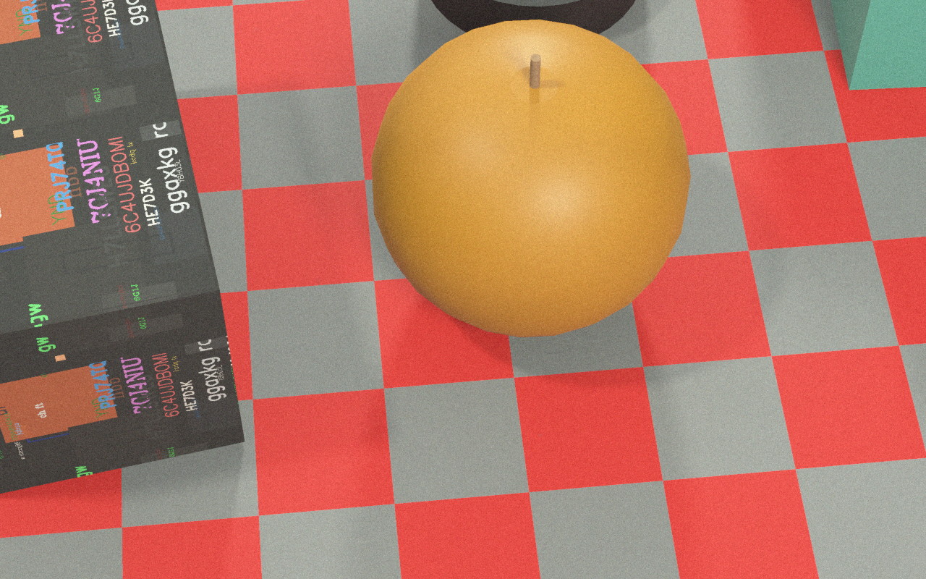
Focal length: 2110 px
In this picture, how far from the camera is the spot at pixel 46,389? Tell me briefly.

505 millimeters from the camera.

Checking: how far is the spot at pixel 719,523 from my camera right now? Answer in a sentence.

The camera is 535 millimeters from the spot at pixel 719,523.

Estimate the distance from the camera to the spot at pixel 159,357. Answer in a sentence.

It's 506 millimeters away.

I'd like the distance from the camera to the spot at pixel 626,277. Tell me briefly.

Approximately 527 millimeters.

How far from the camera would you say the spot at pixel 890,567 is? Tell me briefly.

Close to 529 millimeters.

